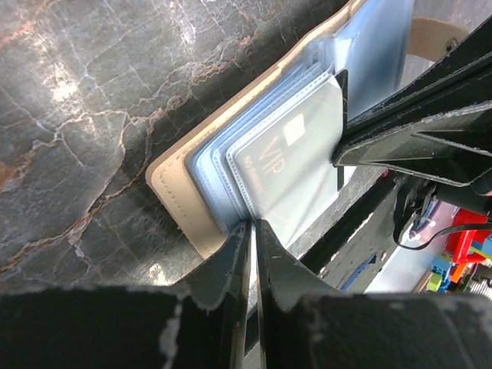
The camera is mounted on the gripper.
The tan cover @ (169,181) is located 2.1 inches from the end effector's fingertips.
